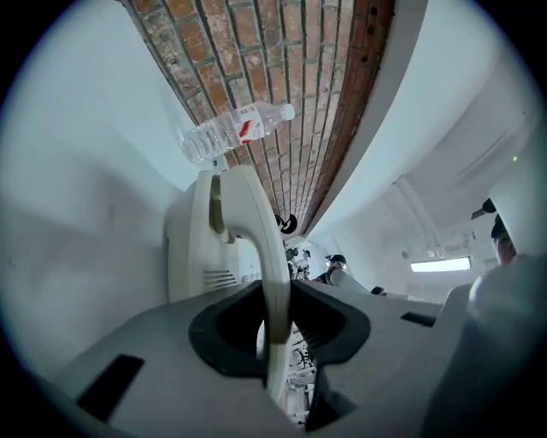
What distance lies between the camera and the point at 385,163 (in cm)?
77.2

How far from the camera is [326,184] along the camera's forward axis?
1068 mm

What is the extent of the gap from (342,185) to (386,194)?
2.055 m

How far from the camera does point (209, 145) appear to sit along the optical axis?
8.04 inches

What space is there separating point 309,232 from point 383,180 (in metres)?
1.536

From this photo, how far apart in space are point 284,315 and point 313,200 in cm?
131.7

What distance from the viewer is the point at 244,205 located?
3.61 inches

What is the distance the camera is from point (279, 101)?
0.339m

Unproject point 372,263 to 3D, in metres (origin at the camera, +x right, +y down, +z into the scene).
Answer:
(2.338, 1.082, 2.594)

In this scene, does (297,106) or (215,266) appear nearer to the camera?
(215,266)

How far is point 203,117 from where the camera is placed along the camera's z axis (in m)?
0.298

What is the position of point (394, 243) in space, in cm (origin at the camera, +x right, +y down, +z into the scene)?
(261.2, 55.3, 221.1)

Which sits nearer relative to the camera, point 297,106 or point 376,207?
point 297,106

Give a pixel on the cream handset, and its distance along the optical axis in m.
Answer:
[250,225], 0.088 m

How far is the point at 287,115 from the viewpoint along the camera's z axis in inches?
8.66

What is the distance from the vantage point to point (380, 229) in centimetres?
255.2

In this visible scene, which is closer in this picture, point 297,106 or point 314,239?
point 297,106
